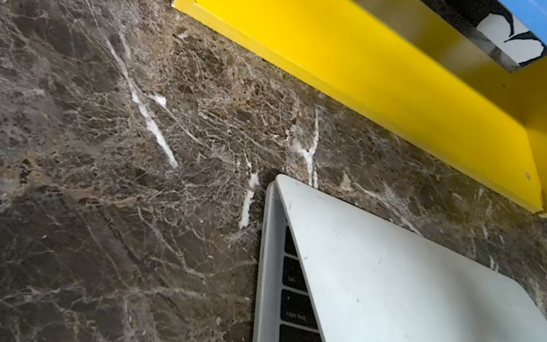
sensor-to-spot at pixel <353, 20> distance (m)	0.390
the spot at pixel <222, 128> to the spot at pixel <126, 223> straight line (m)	0.091
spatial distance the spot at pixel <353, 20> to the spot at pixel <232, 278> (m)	0.271
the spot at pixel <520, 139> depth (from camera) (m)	0.549
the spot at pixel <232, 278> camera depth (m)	0.231
